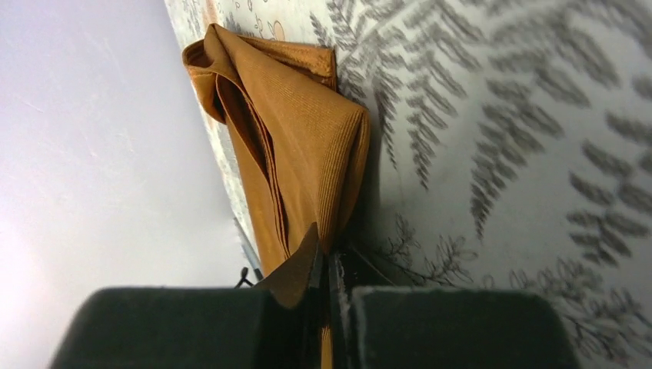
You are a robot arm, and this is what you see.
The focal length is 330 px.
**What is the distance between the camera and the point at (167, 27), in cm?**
61.2 centimetres

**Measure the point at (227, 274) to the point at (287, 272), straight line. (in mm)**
813 millimetres

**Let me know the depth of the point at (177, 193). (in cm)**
71.8 centimetres

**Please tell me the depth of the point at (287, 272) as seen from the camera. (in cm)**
8.9 centimetres

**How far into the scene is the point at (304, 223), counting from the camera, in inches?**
6.4 inches

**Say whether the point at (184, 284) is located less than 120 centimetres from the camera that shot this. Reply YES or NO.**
YES

